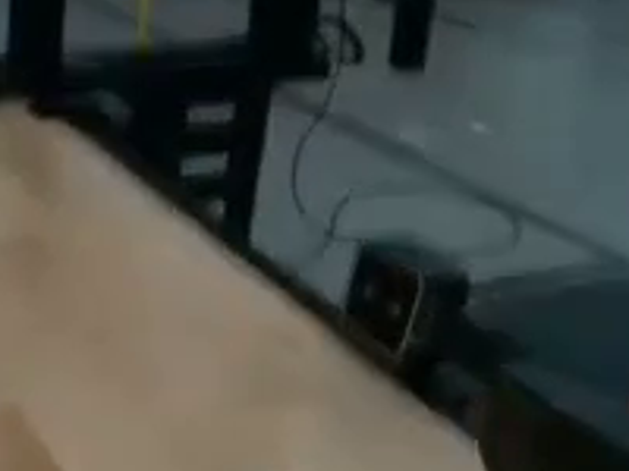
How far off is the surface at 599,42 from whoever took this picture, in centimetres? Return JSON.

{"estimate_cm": 470.8}

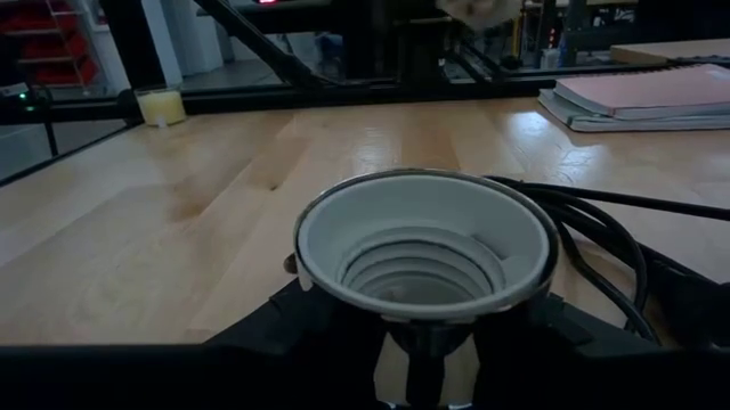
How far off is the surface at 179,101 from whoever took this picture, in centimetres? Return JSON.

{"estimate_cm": 50.6}

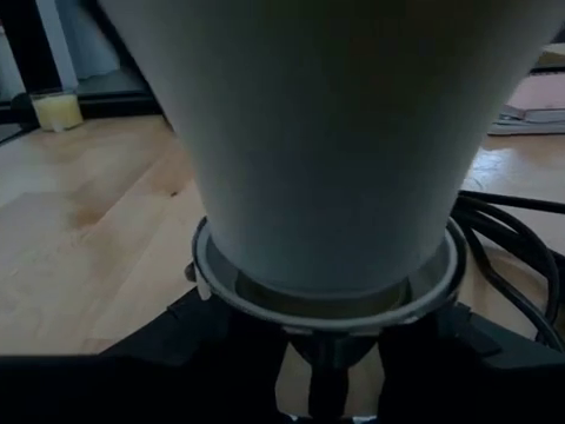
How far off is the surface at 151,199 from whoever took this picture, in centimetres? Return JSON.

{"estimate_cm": 27.2}

